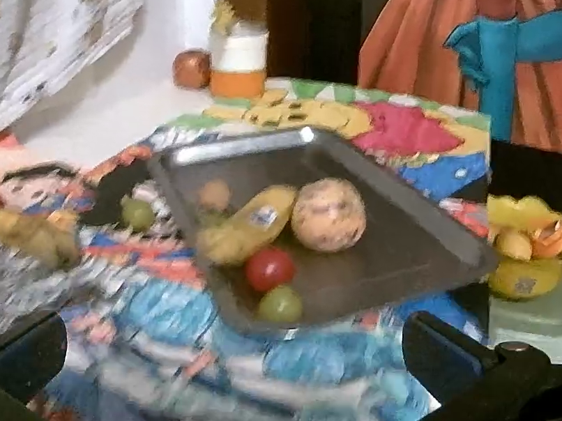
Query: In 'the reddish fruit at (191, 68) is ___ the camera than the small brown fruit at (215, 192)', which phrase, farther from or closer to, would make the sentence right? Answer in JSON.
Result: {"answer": "farther from"}
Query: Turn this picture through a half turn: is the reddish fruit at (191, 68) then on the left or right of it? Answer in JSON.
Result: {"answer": "right"}
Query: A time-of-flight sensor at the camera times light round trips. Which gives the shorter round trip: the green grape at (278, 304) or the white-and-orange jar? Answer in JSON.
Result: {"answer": "the green grape"}
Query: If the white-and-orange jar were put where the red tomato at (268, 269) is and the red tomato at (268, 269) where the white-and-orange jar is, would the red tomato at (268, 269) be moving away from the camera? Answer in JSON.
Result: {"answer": "yes"}
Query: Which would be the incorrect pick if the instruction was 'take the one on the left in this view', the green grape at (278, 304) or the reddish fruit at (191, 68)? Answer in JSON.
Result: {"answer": "the green grape"}
